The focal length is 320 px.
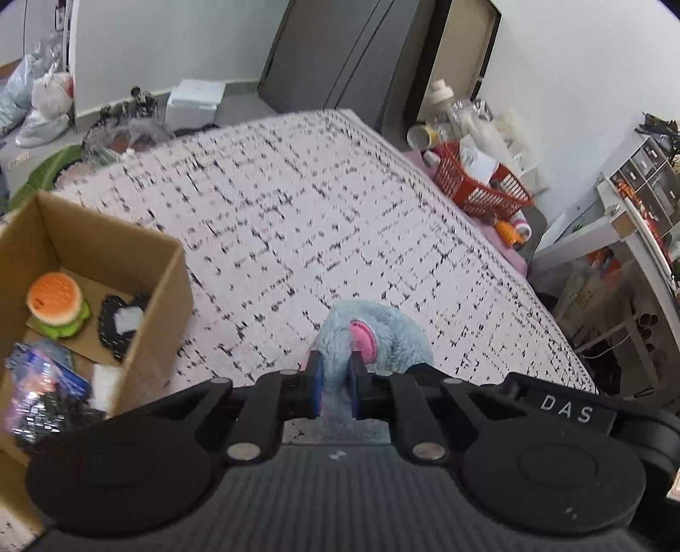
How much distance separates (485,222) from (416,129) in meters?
0.267

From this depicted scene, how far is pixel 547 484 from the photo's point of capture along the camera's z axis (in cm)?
4.1

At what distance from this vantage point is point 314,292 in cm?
31.5

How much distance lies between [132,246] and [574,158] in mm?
998

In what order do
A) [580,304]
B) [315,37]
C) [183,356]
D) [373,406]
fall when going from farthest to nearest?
[315,37], [580,304], [183,356], [373,406]

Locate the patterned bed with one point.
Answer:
(297, 221)

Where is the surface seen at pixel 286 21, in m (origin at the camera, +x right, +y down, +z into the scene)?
(-0.226, -1.185, 1.049)

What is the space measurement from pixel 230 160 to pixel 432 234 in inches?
11.39

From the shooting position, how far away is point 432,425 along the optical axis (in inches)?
2.74

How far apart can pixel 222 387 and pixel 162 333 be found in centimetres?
11.3

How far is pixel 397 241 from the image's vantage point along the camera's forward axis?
393 mm

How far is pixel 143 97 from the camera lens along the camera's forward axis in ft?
2.839

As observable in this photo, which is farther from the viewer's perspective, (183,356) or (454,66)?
(454,66)

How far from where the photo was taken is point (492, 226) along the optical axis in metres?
0.558

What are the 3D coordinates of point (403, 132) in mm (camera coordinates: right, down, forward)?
(152, -346, 654)

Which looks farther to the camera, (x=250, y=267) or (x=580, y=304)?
(x=580, y=304)

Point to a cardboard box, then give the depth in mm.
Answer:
(157, 323), 162 mm

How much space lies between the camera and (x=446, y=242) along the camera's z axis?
433mm

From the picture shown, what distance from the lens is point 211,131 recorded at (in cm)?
37.9

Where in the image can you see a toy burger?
[55, 304]
